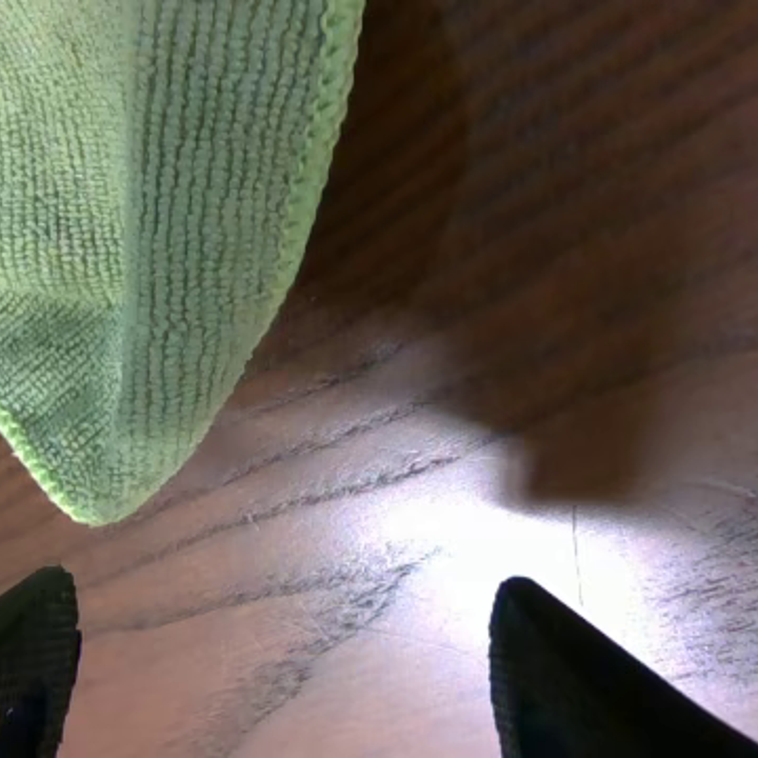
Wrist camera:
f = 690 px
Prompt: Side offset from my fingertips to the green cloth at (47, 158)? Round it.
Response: Approximately 4 centimetres to the left.

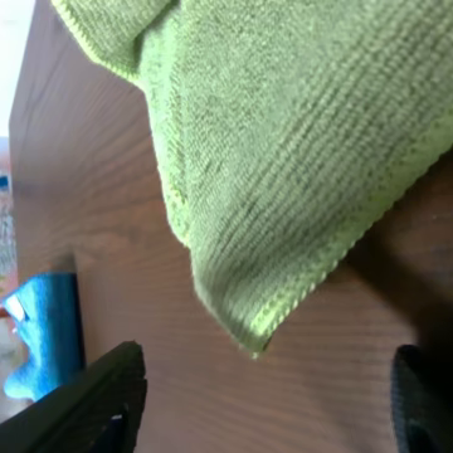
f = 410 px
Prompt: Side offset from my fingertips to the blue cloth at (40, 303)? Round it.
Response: Approximately 20 centimetres to the left.

